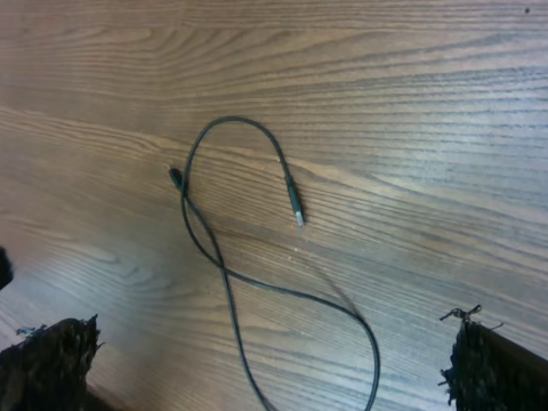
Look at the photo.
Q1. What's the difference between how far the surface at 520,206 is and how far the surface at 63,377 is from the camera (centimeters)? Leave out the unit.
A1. 18.6

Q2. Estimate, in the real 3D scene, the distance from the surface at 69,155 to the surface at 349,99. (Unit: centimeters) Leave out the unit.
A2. 39.9

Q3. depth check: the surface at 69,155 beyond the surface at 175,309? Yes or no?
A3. Yes.

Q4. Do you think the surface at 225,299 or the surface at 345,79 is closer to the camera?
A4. surface at 345,79

